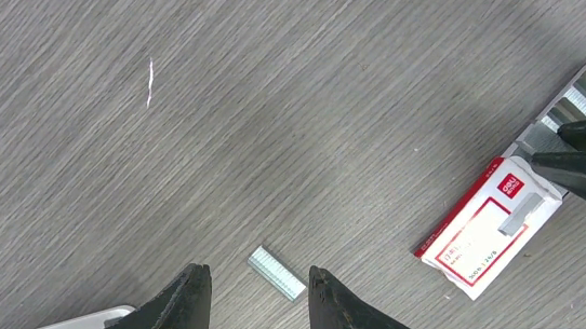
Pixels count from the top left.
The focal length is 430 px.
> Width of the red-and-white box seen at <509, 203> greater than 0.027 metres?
yes
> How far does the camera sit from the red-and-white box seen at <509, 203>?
8.5 inches
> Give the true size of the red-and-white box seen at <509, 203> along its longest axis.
2.7 inches
